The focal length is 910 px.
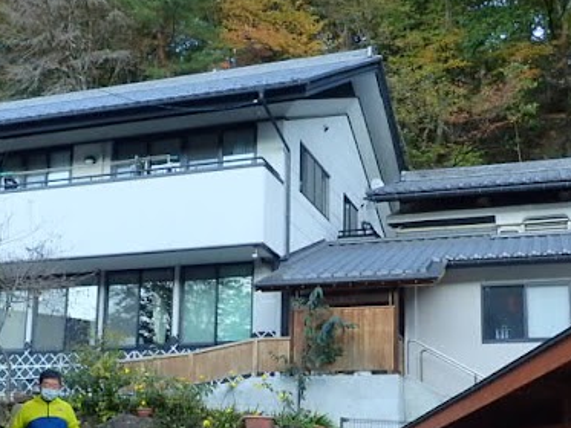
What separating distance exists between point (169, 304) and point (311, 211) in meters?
4.24

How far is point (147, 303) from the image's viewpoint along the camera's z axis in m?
21.7

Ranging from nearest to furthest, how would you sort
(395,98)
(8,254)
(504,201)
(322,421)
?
(322,421)
(8,254)
(504,201)
(395,98)

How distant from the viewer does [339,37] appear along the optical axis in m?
34.8

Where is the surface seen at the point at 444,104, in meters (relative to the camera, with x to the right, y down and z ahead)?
(5.40, -3.67, 31.71)

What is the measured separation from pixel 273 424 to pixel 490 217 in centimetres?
1084

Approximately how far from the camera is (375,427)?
660 inches

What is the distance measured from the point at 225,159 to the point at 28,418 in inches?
519

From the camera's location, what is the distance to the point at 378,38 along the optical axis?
113 feet

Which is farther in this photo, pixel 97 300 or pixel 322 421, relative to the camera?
pixel 97 300

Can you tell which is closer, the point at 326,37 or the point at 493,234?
the point at 493,234

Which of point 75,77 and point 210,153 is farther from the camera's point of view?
point 75,77

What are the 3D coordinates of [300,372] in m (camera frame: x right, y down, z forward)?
(0.30, 3.11, 17.69)

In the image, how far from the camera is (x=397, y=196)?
25.1 m

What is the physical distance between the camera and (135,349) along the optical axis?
2134cm

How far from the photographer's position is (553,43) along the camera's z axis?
110 ft

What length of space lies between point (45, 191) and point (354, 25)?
16.6 m

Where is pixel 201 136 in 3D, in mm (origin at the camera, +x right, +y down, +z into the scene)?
(-2016, -1818, 22008)

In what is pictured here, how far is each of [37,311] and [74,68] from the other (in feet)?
44.2

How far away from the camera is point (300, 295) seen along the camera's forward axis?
19.1 meters

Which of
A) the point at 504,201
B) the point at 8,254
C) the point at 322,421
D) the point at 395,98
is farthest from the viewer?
the point at 395,98

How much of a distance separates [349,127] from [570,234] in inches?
270

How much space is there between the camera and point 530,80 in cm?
3093
